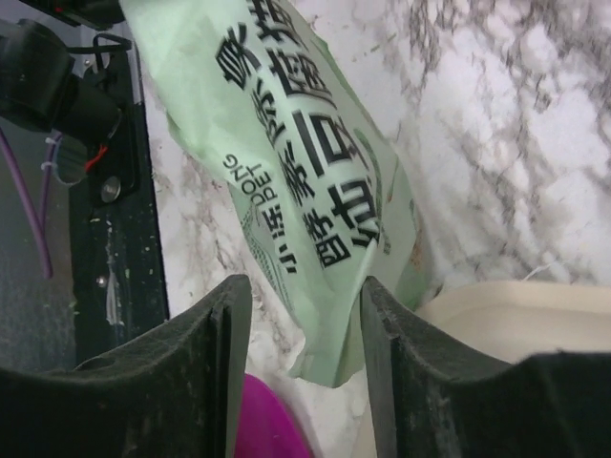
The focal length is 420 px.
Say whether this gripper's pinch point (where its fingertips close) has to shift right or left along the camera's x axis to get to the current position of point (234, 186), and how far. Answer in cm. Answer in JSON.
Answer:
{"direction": "left", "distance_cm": 3.0}

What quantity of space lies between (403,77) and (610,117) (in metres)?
0.149

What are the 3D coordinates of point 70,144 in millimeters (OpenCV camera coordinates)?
(-295, -106, 526)

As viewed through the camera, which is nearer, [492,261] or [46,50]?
[492,261]

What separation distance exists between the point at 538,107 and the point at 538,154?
0.114 feet

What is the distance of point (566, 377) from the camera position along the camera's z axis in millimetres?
32

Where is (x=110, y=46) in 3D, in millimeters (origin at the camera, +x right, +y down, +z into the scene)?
(-240, -225, 515)

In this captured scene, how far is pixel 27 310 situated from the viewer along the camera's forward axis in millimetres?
494

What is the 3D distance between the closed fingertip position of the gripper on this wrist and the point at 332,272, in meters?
0.013

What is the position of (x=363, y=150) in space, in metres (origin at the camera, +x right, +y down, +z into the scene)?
(0.023, -0.032, 0.167)

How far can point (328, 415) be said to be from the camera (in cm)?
30.3

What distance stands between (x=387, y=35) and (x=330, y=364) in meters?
0.298

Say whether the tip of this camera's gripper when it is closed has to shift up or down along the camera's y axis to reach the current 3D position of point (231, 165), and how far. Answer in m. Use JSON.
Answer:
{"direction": "up", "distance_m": 0.046}

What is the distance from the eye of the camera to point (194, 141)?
183 millimetres

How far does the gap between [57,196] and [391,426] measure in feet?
1.795

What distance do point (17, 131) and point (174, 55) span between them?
0.533 metres

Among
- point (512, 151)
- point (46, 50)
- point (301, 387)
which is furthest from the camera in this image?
point (46, 50)

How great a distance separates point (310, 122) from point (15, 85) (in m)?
0.347

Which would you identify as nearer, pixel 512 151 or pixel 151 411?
pixel 151 411

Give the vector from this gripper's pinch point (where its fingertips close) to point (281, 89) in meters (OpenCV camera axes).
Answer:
(-0.009, -0.073, 0.009)

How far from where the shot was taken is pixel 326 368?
15.9cm

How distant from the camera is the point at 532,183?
0.274 m

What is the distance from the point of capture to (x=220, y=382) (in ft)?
0.328

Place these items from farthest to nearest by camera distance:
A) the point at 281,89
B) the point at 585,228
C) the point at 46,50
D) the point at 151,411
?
the point at 46,50, the point at 585,228, the point at 281,89, the point at 151,411

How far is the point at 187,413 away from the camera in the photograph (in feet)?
0.253

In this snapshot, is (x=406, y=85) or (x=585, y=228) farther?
(x=406, y=85)

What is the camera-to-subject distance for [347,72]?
0.363m
